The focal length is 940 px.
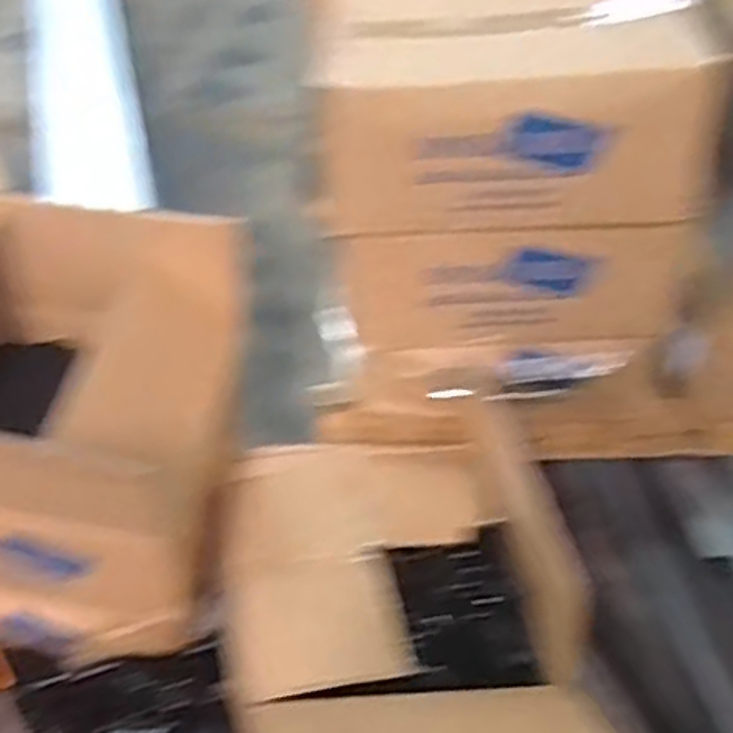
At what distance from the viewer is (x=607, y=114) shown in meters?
0.767

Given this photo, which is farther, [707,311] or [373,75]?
[707,311]

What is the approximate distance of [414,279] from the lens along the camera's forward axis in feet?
2.930

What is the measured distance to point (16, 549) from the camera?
806 mm

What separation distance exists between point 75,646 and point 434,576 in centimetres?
36.6

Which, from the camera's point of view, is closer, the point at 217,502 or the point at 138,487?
the point at 138,487

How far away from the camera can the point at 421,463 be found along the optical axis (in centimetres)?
103.9

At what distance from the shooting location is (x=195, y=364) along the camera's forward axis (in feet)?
2.956

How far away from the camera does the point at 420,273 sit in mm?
889

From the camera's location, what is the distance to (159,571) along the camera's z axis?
0.801 meters

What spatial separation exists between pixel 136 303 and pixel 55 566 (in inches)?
10.31

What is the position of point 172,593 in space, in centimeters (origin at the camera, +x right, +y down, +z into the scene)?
(-17.9, 20.8, 83.2)

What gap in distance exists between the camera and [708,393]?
1.065m

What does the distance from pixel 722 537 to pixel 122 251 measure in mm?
692

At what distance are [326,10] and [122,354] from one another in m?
0.401

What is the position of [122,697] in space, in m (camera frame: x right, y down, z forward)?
(-0.237, 0.322, 0.868)

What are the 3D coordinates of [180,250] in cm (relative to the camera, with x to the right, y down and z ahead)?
(-17.9, -10.9, 88.9)

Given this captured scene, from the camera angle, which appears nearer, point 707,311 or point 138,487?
point 138,487

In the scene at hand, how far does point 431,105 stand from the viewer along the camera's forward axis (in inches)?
29.68

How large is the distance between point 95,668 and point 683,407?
0.698m

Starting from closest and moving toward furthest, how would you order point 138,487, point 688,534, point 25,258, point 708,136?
point 138,487 → point 708,136 → point 25,258 → point 688,534

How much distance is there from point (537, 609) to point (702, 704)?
22.3cm

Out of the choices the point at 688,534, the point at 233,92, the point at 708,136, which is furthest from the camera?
the point at 233,92
